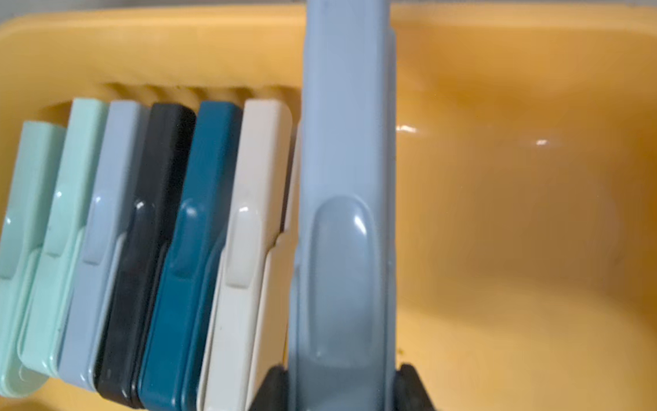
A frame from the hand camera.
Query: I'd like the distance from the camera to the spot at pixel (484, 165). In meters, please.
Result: approximately 0.186 meters
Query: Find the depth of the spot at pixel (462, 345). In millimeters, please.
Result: approximately 181 millimeters
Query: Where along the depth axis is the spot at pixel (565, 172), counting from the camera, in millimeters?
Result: approximately 177 millimeters
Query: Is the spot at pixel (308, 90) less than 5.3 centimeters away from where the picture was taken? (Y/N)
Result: N
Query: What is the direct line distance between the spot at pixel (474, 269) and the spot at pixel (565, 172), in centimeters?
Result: approximately 5.9 centimeters
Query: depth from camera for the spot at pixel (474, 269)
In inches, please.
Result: approximately 7.2 inches
